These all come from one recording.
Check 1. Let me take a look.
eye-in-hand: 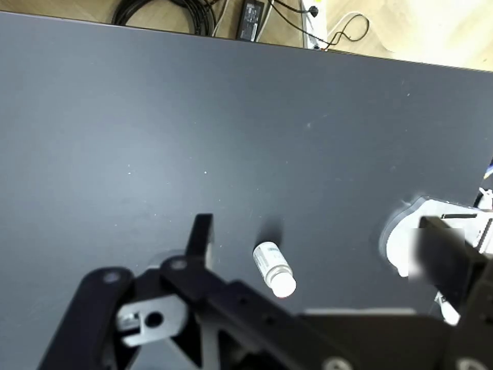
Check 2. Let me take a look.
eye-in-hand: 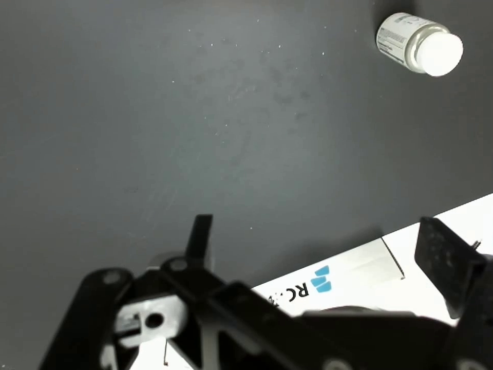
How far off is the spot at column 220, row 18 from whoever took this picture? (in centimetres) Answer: About 43.6 centimetres.
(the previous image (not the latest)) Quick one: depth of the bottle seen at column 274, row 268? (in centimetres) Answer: About 64.6 centimetres.
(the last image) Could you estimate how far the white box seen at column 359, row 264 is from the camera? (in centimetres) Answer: About 63.4 centimetres.
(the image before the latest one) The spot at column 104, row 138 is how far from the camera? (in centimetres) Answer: About 56.5 centimetres.
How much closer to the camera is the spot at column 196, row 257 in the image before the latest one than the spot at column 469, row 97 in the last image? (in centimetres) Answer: 40.7 centimetres.
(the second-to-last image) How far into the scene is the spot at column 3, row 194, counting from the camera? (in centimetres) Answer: About 55.8 centimetres.
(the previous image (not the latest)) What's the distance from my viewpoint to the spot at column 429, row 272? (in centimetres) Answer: About 14.8 centimetres.
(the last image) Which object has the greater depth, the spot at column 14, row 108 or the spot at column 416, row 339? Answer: The spot at column 14, row 108.
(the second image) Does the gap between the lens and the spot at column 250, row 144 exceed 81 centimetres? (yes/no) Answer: No.
